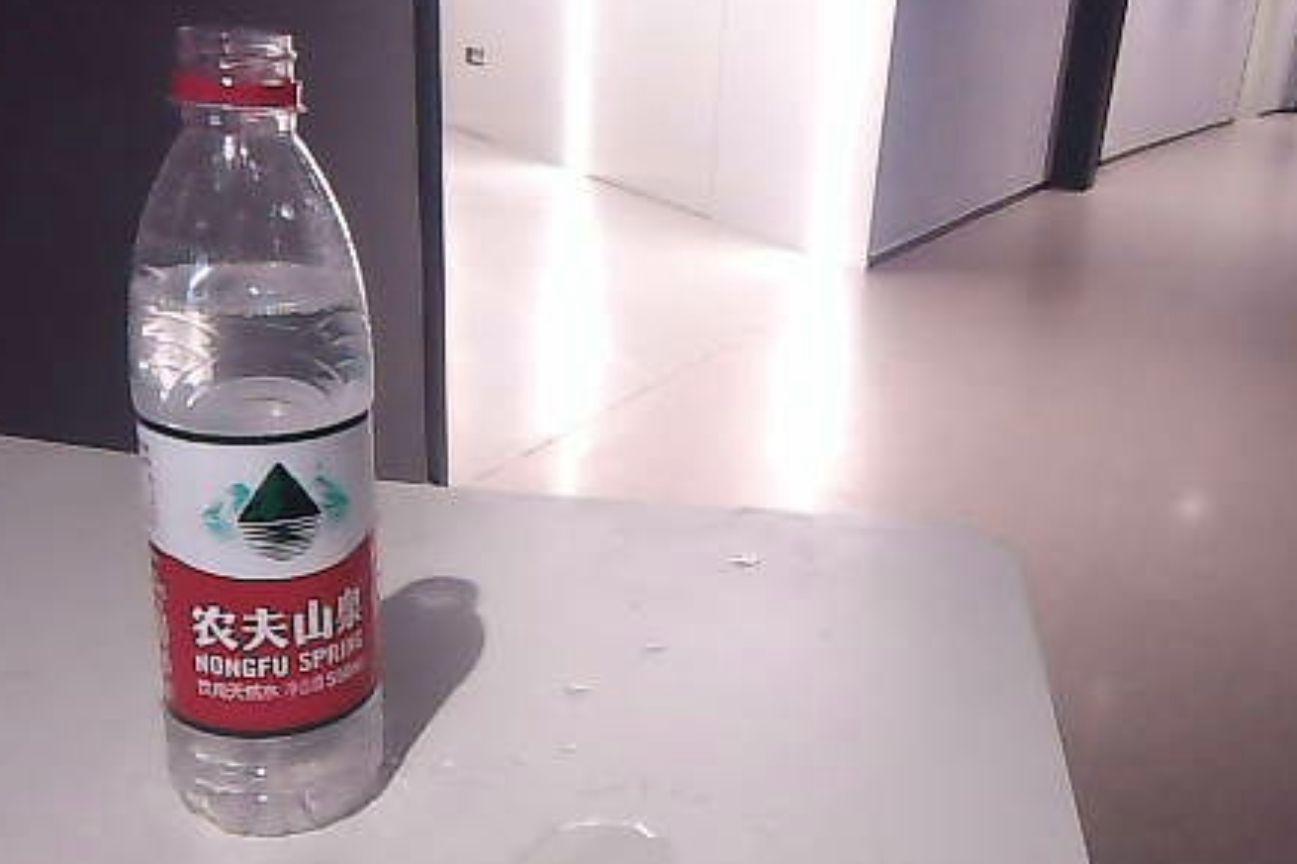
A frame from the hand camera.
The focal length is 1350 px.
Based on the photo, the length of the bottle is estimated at 22.7 cm.
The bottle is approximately 6.1 cm in width.
